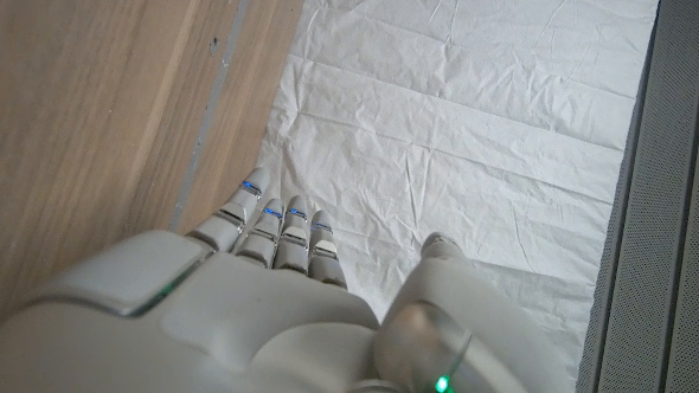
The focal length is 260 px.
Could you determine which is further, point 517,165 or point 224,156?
point 517,165

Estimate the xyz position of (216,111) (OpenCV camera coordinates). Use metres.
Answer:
(-0.147, -0.086, 0.282)

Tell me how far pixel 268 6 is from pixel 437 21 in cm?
42.0

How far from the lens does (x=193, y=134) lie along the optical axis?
24.5 cm

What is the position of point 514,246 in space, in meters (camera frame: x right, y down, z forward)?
(0.367, 0.105, 0.610)

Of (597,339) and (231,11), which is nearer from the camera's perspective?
(231,11)

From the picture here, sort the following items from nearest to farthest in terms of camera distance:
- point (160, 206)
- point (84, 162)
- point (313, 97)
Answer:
1. point (84, 162)
2. point (160, 206)
3. point (313, 97)

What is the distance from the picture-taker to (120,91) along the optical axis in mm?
148

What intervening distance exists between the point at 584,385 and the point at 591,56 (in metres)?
1.25

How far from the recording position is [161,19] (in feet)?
0.54

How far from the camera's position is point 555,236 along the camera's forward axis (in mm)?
634

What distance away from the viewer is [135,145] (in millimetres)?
171

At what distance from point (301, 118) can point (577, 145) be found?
64.9cm

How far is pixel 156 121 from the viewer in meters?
0.19

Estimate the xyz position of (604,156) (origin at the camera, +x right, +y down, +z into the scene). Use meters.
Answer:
(0.607, -0.086, 0.671)

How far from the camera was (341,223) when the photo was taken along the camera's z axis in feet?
1.73

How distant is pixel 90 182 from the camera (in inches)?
5.61

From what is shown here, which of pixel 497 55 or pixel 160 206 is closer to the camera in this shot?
pixel 160 206

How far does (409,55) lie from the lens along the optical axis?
598 mm

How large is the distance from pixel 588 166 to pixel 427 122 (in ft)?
1.34

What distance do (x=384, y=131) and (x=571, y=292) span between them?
55.4cm

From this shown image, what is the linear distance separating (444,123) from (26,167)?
2.034 feet

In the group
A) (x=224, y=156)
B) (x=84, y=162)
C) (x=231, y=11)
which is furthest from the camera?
(x=224, y=156)
